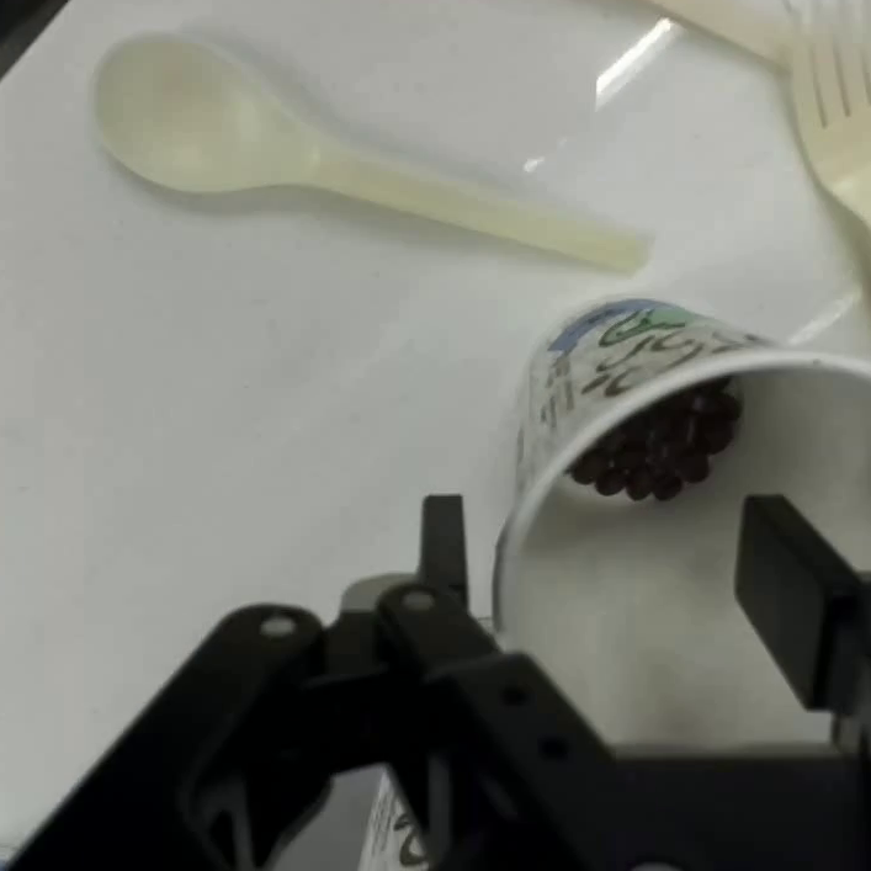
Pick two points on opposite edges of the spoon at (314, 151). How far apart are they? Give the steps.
Actual size ~ 15.1 cm
Endpoints: (94, 90), (646, 245)
Size in pixels = sqrt((646 - 94)**2 + (245 - 90)**2) = 573 px
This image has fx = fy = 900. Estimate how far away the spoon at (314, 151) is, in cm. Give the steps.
Depth = focal length * actual size / size in pixels = 900 * 15.1 / 573 = 23.7 cm
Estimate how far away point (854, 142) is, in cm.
24.0
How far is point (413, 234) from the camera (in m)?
0.248
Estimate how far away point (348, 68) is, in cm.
23.3
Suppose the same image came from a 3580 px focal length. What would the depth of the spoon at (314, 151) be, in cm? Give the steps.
Depth = focal length * actual size / size in pixels = 3580 * 15.1 / 573 = 94.3 cm
